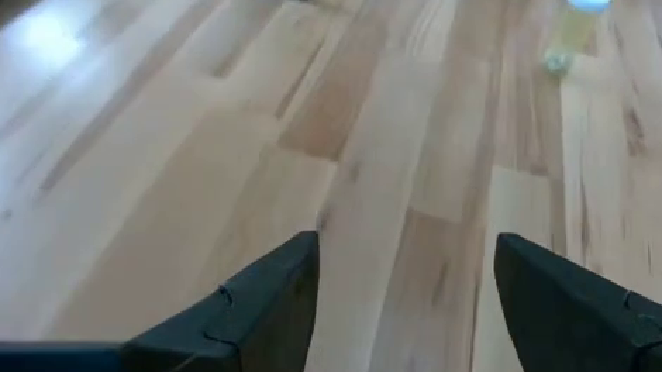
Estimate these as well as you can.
- forward gap from the fingertips along the gripper's axis to the pale bottle near (578, 20): 9 inches.
- the pale bottle near (578, 20) left-right relation to gripper: Right.
- the pale bottle near (578, 20) vertical offset from gripper line, end-effector frame: Up by 2 inches.
